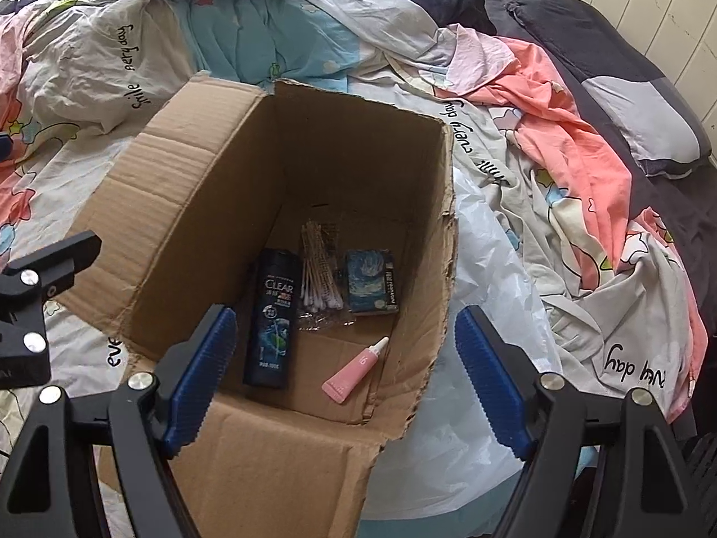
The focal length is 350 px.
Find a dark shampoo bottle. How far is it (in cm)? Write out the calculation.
Location: (273, 319)
Edges: (252, 316), (295, 321)
Size in the image = √((295 - 252)² + (321 - 316)²) = 43 px
Actual size ≈ 3.9 cm
Depth = focal length · actual size / size in the image = 350 · 3.9 / 43 = 31.7 cm
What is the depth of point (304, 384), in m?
0.291
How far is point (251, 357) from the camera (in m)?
0.276
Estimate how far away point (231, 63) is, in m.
0.498
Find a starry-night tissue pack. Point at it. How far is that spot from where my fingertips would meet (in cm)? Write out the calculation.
Where the fingertips would meet: pixel (348, 314), depth ≈ 12.9 cm
Starry-night tissue pack: pixel (371, 282), depth ≈ 32.2 cm
Ahead = object depth - fingertip depth = 32.2 - 12.9 = 19.3 cm
Right of the fingertips ≈ 2.4 cm
Down from the fingertips ≈ 2.3 cm
Straight-line distance = √(ahead² + right² + down²) = √(19.3² + 2.4² + 2.3²) = 19.6 cm
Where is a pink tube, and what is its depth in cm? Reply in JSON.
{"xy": [353, 370], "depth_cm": 28.6}
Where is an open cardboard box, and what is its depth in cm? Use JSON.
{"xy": [210, 195], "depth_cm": 23.6}
